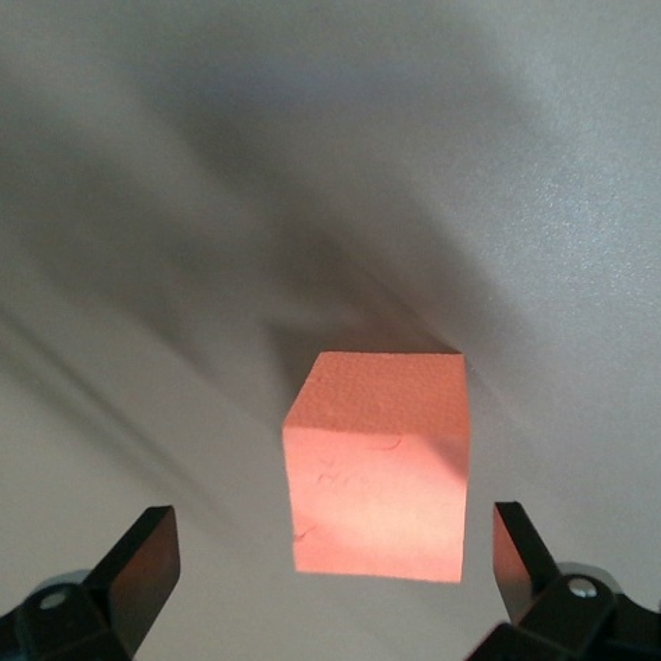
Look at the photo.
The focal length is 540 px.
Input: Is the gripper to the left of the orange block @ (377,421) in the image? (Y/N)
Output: Y
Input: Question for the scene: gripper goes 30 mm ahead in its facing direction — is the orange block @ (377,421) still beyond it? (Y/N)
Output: N
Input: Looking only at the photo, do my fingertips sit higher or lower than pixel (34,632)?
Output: higher
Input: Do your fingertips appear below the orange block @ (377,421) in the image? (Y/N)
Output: Y
